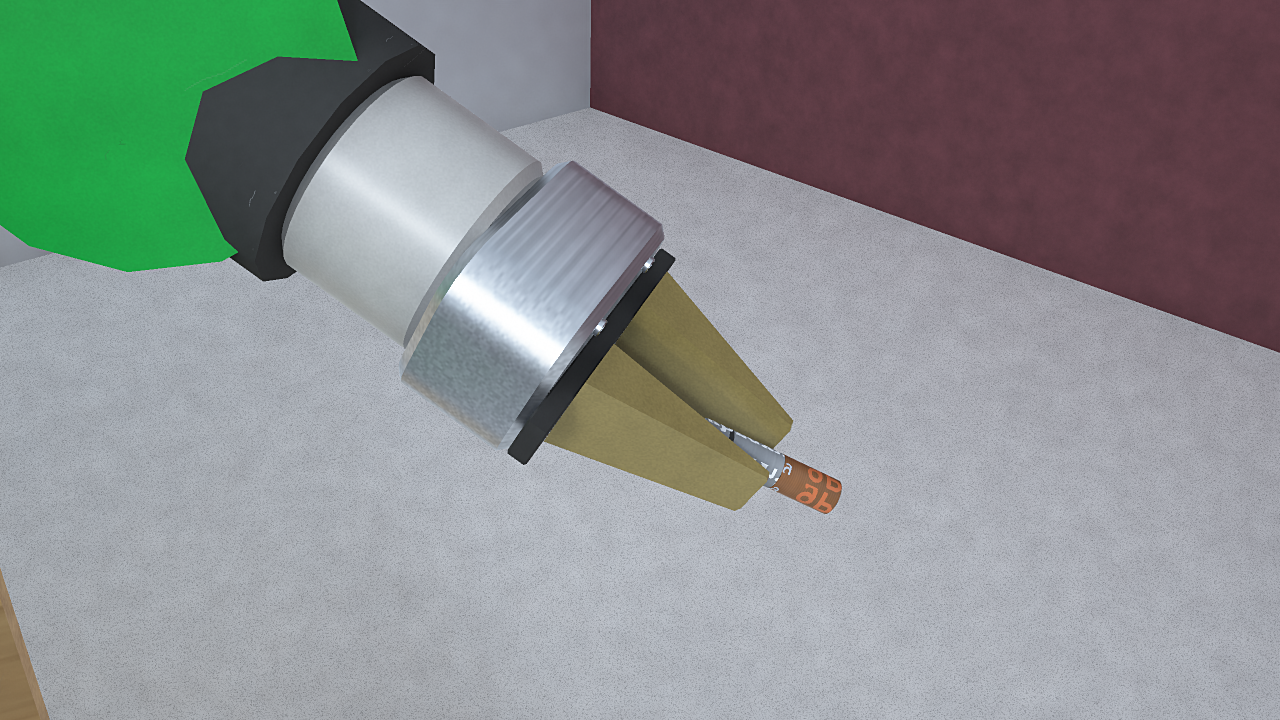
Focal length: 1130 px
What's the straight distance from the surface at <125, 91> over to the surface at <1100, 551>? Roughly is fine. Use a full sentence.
A straight line from the surface at <125, 91> to the surface at <1100, 551> would be 1.6 m long.
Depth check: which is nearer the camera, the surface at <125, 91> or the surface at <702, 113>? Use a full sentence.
Between the surface at <125, 91> and the surface at <702, 113>, the one that comes first in depth is the surface at <125, 91>.
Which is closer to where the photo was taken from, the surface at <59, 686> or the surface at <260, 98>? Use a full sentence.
From the camera's viewpoint, the closer of the surface at <59, 686> and the surface at <260, 98> is the surface at <260, 98>.
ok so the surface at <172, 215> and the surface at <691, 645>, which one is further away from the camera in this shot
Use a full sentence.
Out of the surface at <172, 215> and the surface at <691, 645>, the one further from the camera is the surface at <691, 645>.
